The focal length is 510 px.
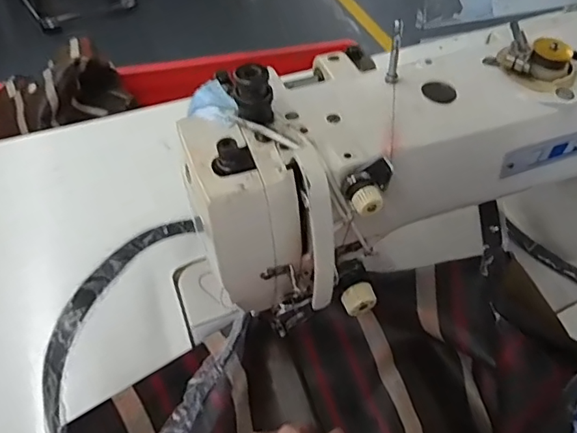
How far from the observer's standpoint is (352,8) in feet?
7.40

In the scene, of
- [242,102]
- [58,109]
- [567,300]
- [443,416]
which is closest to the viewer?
[242,102]

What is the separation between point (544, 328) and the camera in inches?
12.65

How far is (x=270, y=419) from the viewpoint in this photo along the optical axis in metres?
0.40

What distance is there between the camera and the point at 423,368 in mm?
386

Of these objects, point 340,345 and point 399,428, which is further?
point 340,345

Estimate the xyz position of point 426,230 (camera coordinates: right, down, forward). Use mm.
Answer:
(139, 14, 503)

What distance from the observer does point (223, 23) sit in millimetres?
2454

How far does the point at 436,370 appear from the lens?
382mm

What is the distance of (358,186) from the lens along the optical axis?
0.25m

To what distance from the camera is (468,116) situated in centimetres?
27.9

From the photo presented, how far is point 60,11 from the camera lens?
2108 mm

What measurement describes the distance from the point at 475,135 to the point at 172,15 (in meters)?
2.34

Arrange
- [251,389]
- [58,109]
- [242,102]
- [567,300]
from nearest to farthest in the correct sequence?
[242,102]
[251,389]
[567,300]
[58,109]

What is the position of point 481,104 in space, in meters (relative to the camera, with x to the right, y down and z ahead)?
(0.114, -0.066, 0.285)

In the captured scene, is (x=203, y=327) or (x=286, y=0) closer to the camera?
(x=203, y=327)

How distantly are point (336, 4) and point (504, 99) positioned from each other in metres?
2.21

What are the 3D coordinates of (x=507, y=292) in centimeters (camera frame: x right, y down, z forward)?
(14.5, 5.1, 32.7)

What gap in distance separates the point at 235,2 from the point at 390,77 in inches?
93.84

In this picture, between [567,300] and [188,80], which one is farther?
[188,80]

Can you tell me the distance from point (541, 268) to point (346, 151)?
304 millimetres

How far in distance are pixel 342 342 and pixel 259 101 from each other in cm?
23.8

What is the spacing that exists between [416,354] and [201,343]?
17.0 cm
